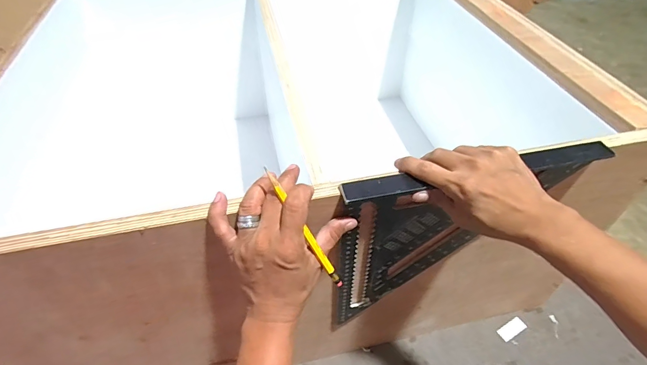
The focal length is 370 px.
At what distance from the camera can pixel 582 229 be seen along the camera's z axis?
33.3 cm

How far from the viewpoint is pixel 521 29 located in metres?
0.630

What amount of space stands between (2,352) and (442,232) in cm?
53.3

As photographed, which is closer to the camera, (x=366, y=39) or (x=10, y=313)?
(x=10, y=313)

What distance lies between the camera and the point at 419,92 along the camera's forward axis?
3.690ft

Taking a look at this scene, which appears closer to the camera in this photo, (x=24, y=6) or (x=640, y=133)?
(x=640, y=133)

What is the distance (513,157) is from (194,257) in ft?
1.094

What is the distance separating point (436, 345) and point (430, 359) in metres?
0.026

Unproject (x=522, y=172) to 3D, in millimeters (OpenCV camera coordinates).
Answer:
(190, -9, 357)

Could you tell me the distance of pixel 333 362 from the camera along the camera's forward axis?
0.665 m

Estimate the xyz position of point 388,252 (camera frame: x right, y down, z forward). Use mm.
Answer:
(80, 87, 464)

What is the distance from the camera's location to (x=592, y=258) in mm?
319

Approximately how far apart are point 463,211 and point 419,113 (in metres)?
0.843

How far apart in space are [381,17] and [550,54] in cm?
57.7

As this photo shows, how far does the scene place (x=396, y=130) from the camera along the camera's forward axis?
1117 mm

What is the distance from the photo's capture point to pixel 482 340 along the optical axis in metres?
0.676

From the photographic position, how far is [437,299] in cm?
61.1

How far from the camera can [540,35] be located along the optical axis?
0.615 meters

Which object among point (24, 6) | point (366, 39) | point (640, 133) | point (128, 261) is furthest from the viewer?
point (24, 6)

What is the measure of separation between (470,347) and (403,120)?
2.225 feet

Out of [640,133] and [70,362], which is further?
[70,362]

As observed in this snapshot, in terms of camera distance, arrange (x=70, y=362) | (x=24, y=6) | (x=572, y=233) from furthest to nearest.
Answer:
(x=24, y=6) → (x=70, y=362) → (x=572, y=233)

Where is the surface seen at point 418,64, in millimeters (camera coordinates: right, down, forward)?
(274, -342, 1084)
